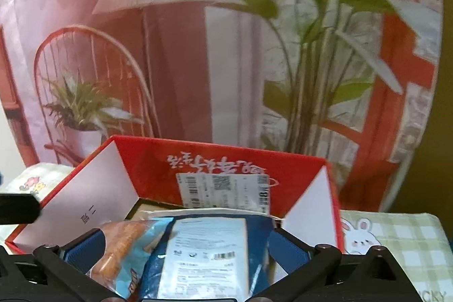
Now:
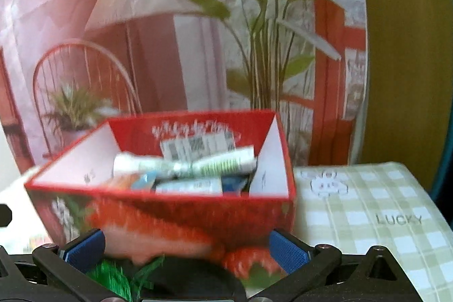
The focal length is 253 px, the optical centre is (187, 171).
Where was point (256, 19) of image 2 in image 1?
[311, 26]
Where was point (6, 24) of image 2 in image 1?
[7, 0]
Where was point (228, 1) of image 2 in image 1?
out of view
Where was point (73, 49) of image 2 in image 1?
[78, 35]
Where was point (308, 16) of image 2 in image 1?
[373, 33]
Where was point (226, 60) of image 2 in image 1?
[266, 70]
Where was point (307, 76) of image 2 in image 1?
[359, 105]
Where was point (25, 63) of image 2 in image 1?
[26, 45]
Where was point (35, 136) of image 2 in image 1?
[37, 125]
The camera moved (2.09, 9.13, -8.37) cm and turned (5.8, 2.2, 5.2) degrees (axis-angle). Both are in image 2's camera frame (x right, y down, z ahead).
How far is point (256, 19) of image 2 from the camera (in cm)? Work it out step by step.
Same point in image 1: (311, 26)
Lens distortion: too large to triangulate
Depth by eye ≈ 41.0 cm
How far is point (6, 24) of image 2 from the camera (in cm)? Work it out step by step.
Same point in image 1: (7, 0)
Lens distortion: too large to triangulate
Depth by eye ≈ 57.3 cm
